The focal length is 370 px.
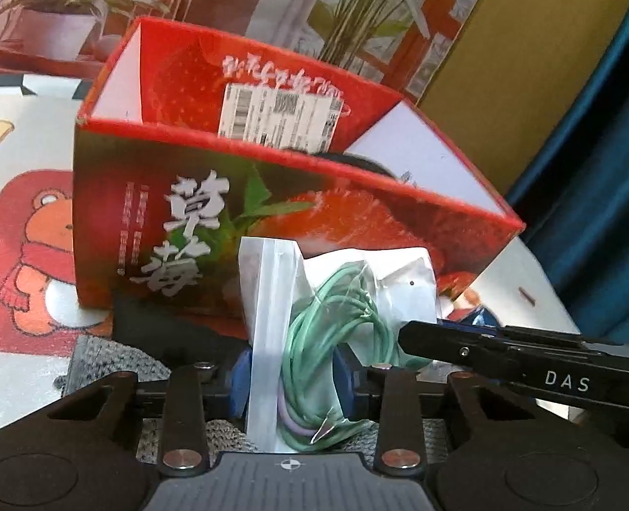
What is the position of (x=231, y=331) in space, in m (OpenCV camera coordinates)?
(-0.054, 0.050, 0.236)

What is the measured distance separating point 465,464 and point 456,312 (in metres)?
0.342

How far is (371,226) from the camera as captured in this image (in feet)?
0.694

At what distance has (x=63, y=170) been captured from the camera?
267 mm

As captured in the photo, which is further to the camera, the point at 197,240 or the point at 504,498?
the point at 197,240

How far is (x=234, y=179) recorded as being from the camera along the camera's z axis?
0.536ft

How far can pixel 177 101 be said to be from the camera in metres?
0.331

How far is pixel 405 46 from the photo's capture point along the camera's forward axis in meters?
0.632

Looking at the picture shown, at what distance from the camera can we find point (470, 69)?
2.183ft

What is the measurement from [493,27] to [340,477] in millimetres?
831

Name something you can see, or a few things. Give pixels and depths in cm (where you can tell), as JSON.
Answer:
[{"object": "grey knitted cloth", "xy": [100, 363]}, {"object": "white plastic pouch", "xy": [323, 319], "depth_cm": 15.6}, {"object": "red strawberry box", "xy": [199, 205], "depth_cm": 16.7}, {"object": "blue curtain", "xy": [620, 175]}]

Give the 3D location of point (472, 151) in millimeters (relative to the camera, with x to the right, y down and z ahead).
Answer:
(361, -235, 766)

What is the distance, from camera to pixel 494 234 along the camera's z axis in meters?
0.257

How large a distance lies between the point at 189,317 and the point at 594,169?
673mm

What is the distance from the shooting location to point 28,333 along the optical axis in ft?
0.548

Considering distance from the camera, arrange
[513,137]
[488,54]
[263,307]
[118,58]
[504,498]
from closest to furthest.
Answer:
1. [504,498]
2. [263,307]
3. [118,58]
4. [488,54]
5. [513,137]

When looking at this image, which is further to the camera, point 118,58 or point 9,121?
point 9,121

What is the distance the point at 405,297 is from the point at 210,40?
28.3cm
